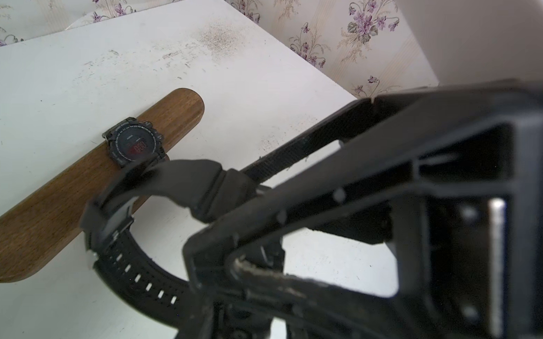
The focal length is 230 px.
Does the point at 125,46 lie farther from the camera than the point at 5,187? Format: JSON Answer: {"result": true}
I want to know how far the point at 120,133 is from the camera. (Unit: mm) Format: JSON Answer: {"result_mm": 228}
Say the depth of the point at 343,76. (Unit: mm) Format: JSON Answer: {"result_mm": 636}
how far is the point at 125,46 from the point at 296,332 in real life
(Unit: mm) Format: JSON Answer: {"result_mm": 534}
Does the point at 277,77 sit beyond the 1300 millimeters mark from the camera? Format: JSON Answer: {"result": false}
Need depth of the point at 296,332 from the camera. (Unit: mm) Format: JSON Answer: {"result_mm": 75}
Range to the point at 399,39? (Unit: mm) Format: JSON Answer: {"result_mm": 522}
